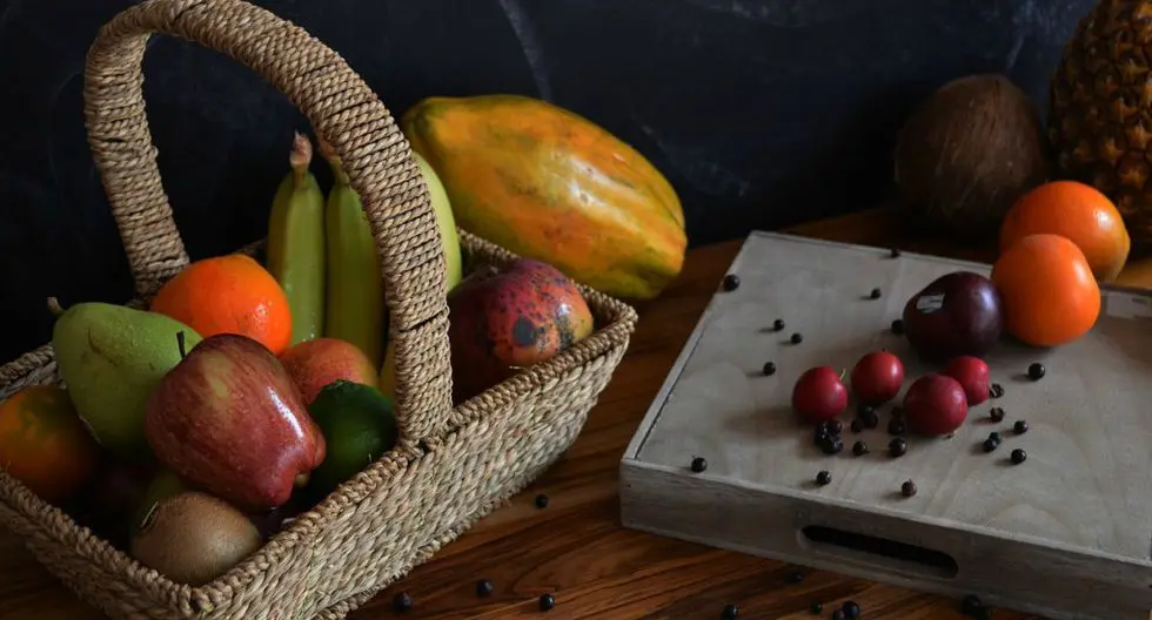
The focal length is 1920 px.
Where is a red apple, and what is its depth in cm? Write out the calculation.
Location: (234, 423)
Endpoints: (175, 366), (300, 484)
Span in the image = √((300 - 175)² + (484 - 366)²) = 172 px
True span ≈ 8.7 cm
Depth = focal length · true span / span in the image = 1920 · 8.7 / 172 = 97.1 cm
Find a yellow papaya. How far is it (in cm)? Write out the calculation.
Location: (553, 189)
Endpoints: (409, 109), (682, 262)
Span in the image = √((682 - 409)² + (262 - 109)²) = 313 px
True span ≈ 20.5 cm
Depth = focal length · true span / span in the image = 1920 · 20.5 / 313 = 125.8 cm
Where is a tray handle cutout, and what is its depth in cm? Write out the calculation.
Location: (879, 551)
Endpoints: (799, 533), (958, 568)
Span in the image = √((958 - 799)² + (568 - 533)²) = 163 px
True span ≈ 9.3 cm
Depth = focal length · true span / span in the image = 1920 · 9.3 / 163 = 109.5 cm
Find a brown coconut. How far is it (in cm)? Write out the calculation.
Location: (970, 155)
Endpoints: (925, 224), (1016, 87)
Span in the image = √((1016 - 925)² + (224 - 87)²) = 164 px
True span ≈ 11.7 cm
Depth = focal length · true span / span in the image = 1920 · 11.7 / 164 = 137.0 cm
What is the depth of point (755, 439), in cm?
112.3
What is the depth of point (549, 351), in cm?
112.2
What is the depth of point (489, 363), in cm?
112.0
